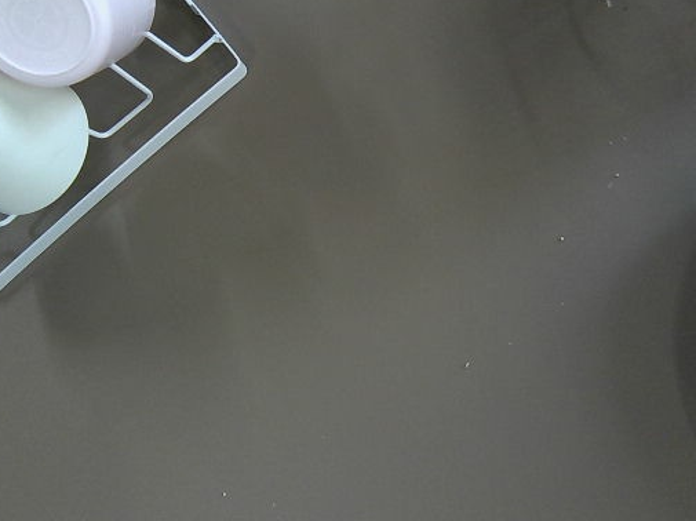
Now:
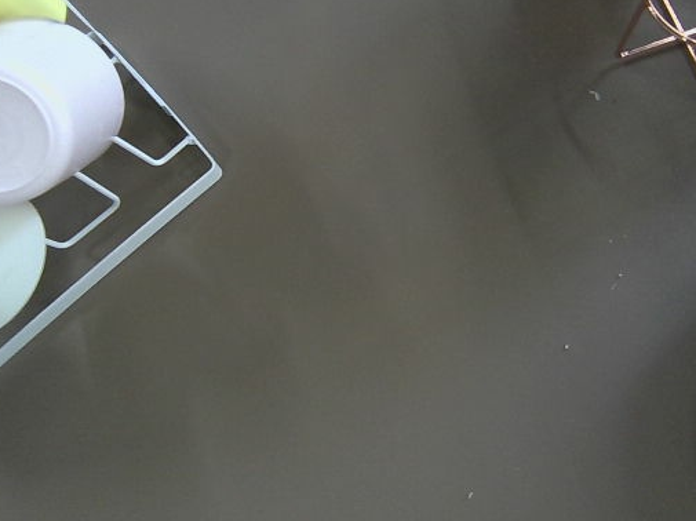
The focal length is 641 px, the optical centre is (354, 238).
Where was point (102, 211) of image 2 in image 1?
[137, 104]
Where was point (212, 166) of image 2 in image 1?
[238, 63]
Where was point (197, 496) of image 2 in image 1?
[223, 360]
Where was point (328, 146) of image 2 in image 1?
[347, 47]
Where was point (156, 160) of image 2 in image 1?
[185, 57]
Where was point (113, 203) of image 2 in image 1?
[147, 97]
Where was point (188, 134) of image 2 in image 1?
[214, 32]
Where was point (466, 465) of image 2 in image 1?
[462, 341]
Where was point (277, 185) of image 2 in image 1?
[299, 84]
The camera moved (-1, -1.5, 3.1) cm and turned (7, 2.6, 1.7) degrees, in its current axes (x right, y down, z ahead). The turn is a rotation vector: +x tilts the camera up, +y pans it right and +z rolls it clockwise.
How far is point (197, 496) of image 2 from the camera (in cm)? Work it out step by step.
Match in image 1: (223, 360)
Lens distortion: small
Corrected for the turn = (223, 360) rotated by (-7, -2.6, -1.7) degrees = (193, 450)
Shift in y = 450 - 496 = -46 px
Pixels from centre = 450 - 238 = 212 px
Depth = (focal length · move down - pixels from centre · move ahead) / shift = (641 · (-1.5) - 212 · 3.1) / (-46) = (-961.5 - 657.2) / (-46) = -1618.7 / (-46) = 35.2 cm
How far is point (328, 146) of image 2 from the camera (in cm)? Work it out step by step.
Match in image 1: (347, 47)
Lens distortion: small
Corrected for the turn = (347, 47) rotated by (-7, -2.6, -1.7) degrees = (314, 130)
Shift in y = 130 - 146 = -16 px
Pixels from centre = 130 - 238 = -108 px
Depth = (focal length · move down - pixels from centre · move ahead) / shift = (641 · (-1.5) - (-108) · 3.1) / (-16) = (-961.5 - (-334.8)) / (-16) = -626.7 / (-16) = 39.2 cm
